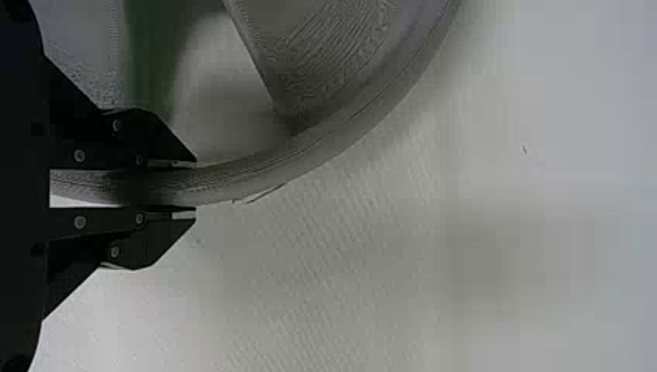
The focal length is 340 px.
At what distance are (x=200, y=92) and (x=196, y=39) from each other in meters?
0.027

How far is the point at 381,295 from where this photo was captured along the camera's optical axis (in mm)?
182

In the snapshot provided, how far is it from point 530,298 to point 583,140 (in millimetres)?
96

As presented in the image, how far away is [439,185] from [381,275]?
0.059 metres

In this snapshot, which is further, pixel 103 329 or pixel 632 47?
pixel 632 47

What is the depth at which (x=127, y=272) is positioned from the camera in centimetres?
17.6

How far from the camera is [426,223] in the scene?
7.27 inches

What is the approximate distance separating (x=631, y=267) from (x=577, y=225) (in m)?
0.039

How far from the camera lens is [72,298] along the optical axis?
174mm

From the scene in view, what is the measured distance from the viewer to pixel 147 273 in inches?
6.95

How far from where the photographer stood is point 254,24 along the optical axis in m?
0.168

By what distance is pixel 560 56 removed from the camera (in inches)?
7.63

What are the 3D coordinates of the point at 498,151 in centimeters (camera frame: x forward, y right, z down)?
(18.9, 9.5, -2.2)

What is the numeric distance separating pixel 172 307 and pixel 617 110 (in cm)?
27.4

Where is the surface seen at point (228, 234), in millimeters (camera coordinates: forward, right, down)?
(179, -54, 24)

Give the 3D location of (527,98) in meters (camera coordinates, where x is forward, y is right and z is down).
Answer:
(0.191, 0.114, -0.052)

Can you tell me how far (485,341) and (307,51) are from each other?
0.183 m

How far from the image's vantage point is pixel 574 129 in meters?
0.191

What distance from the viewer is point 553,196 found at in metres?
0.188

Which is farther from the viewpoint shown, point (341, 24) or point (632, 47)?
point (632, 47)

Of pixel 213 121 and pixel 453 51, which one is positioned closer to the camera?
pixel 213 121
